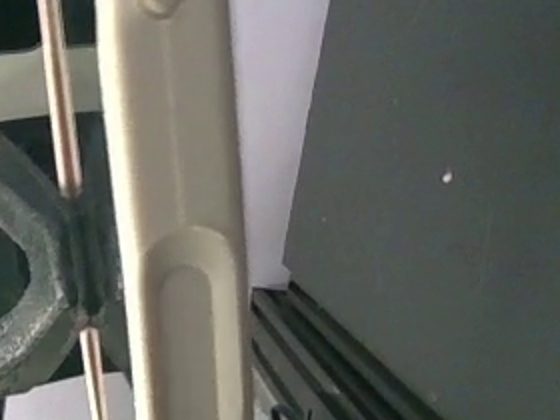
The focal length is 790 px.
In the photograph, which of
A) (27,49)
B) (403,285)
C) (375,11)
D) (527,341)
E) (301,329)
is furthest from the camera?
(301,329)

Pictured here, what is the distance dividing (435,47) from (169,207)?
40.7 centimetres

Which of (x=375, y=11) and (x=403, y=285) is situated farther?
(x=375, y=11)

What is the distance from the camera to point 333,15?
2.078ft

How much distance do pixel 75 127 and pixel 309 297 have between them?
46.1cm

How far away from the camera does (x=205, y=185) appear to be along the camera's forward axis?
0.226 ft

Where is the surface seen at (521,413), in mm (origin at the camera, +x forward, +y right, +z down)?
(335, 100, 85)

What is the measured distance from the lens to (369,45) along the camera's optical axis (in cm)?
54.8

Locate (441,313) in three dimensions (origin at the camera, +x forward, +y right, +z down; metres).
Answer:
(0.407, 0.081, 0.053)

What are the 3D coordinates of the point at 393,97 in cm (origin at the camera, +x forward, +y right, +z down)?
(50.0, 6.9, -6.9)

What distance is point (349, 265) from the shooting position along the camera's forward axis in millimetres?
534

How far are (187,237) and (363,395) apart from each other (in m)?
0.426

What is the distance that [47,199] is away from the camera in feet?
0.447

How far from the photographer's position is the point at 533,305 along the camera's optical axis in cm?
33.8

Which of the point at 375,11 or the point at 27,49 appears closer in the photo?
the point at 27,49

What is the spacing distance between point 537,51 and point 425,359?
16.2 cm

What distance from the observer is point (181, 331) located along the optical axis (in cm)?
7.1

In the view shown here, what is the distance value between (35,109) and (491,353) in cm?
24.4

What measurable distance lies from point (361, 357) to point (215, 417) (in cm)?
44.0

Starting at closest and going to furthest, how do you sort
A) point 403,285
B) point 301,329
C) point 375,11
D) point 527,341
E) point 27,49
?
1. point 27,49
2. point 527,341
3. point 403,285
4. point 375,11
5. point 301,329

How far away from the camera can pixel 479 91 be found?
15.82 inches

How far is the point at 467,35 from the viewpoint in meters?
0.421

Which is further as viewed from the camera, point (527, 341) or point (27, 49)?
point (527, 341)
